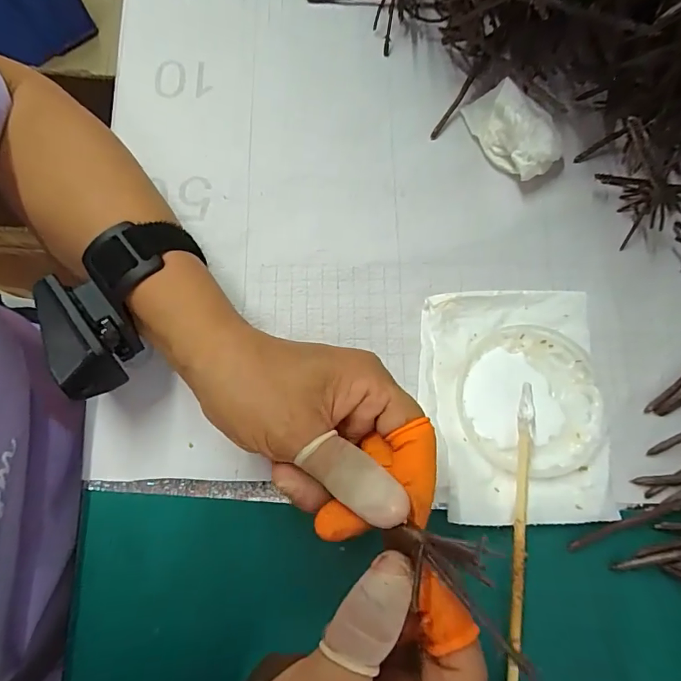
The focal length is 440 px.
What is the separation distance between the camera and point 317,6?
1.122ft

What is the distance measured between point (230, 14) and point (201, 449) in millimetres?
327

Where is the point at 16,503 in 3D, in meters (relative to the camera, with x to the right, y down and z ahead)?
(-0.167, 0.084, 0.229)

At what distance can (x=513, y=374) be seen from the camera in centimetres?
27.5

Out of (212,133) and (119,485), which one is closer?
(119,485)

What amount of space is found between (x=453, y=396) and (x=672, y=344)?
145mm

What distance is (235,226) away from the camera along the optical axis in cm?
29.8

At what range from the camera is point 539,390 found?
0.896ft

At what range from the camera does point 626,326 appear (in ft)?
0.934

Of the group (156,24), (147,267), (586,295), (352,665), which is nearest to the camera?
(352,665)

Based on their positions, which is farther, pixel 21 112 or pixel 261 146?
pixel 261 146

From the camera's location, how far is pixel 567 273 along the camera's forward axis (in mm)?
291

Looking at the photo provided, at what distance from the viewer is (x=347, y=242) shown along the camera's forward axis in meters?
0.293

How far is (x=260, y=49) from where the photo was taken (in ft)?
1.097

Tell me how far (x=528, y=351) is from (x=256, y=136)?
0.237 m

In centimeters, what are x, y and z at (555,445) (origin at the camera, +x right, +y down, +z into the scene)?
(12.8, 6.3, 26.4)

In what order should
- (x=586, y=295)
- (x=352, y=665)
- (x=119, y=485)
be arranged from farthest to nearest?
(x=586, y=295), (x=119, y=485), (x=352, y=665)

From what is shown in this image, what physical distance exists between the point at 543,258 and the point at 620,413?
0.351ft

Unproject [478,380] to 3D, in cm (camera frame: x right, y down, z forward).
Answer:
(8.5, 2.4, 27.3)

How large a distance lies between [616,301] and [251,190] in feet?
0.830

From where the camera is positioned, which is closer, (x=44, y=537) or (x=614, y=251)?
(x=44, y=537)

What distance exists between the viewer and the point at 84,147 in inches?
9.44

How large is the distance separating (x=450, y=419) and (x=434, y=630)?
0.123m
